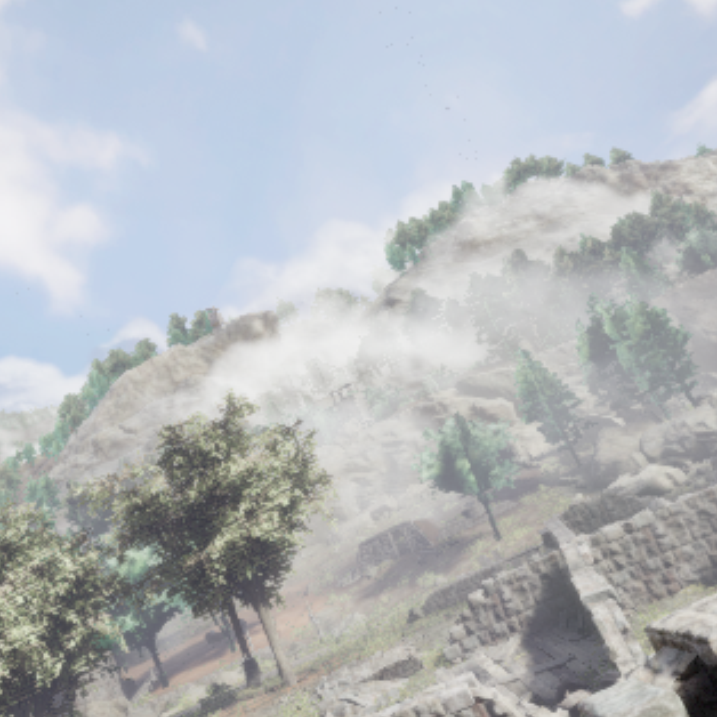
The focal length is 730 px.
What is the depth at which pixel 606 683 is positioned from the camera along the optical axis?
1800 cm

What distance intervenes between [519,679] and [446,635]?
6.04m

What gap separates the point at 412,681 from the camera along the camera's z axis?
77.5 feet

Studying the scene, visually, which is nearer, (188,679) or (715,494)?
(715,494)

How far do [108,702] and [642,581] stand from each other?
117 ft

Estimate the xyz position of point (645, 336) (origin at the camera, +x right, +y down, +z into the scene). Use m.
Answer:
(21.65, -1.72, 58.24)

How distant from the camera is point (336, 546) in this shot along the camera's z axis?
79.8 m

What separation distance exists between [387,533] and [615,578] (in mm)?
39078

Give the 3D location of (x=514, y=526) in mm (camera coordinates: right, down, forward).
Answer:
(10329, 11392, 51658)

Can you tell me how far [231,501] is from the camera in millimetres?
29267

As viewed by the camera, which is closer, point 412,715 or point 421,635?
point 412,715

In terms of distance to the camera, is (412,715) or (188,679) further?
(188,679)

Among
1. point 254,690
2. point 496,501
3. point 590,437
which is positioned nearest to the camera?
point 254,690

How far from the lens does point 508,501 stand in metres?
60.0

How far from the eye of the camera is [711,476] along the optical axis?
45809mm

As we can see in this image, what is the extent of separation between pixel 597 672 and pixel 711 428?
34271mm

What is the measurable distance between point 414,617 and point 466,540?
25380mm

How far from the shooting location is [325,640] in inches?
1551

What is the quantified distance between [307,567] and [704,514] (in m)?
58.8

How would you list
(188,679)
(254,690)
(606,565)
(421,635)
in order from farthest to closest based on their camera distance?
(188,679) > (254,690) > (421,635) > (606,565)

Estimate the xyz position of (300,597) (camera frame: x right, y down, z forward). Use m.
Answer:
(-5.46, 20.82, 64.96)

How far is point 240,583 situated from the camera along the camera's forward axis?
2866 cm

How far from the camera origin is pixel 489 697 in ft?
47.3
